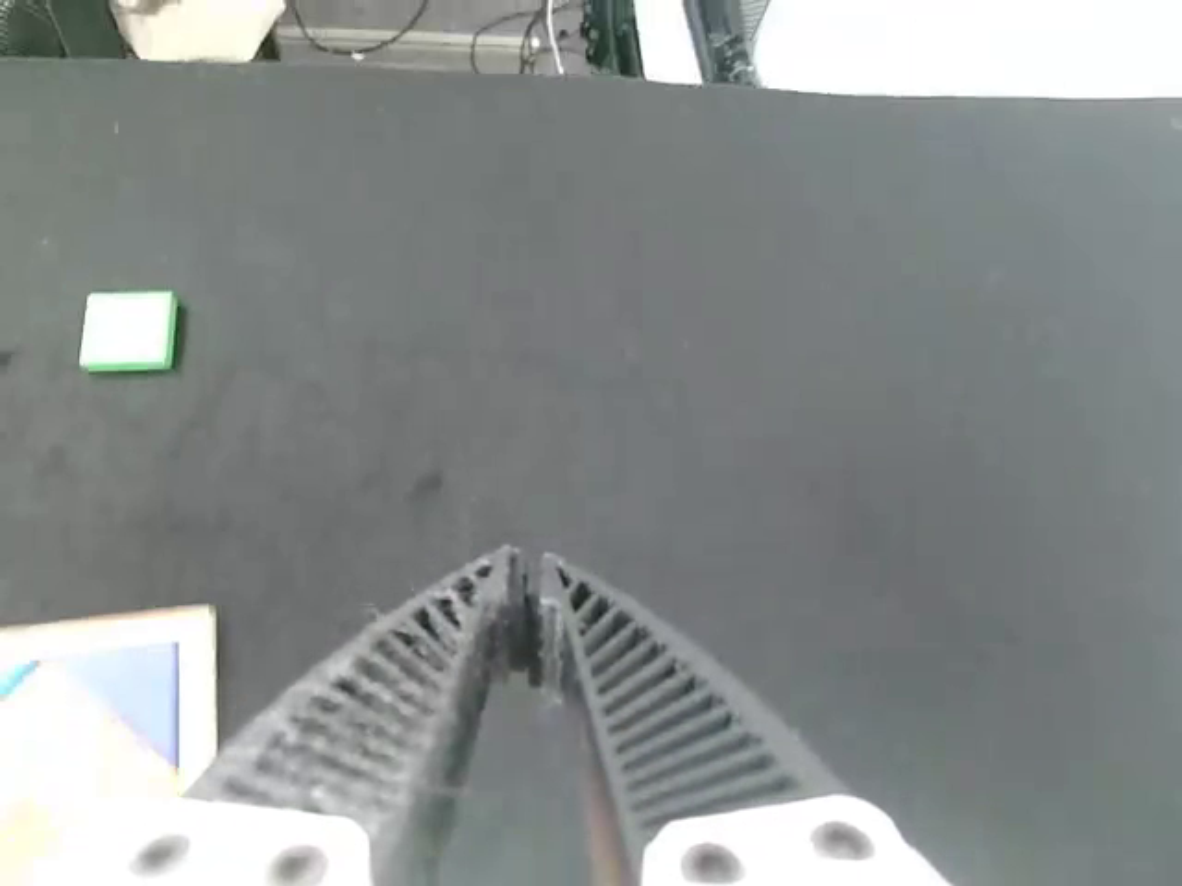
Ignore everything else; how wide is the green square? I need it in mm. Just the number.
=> 40
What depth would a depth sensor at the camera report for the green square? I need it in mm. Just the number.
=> 365
